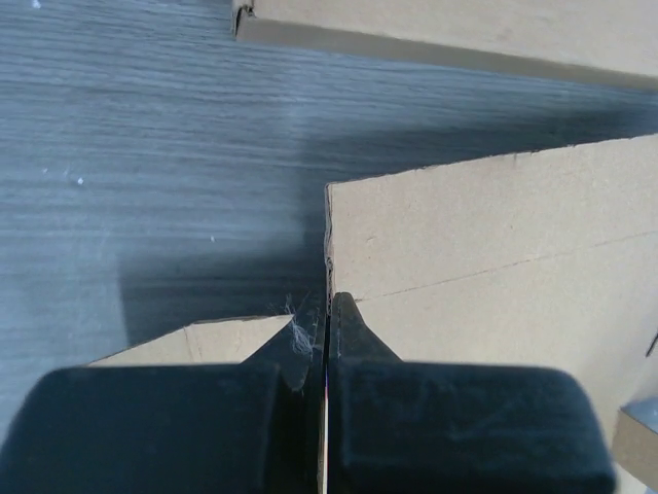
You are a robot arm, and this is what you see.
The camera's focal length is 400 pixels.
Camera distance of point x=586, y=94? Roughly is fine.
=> Approx. 23 cm
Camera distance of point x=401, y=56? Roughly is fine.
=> Approx. 18 cm
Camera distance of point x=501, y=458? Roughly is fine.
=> Approx. 3 cm
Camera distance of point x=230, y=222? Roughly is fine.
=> Approx. 21 cm
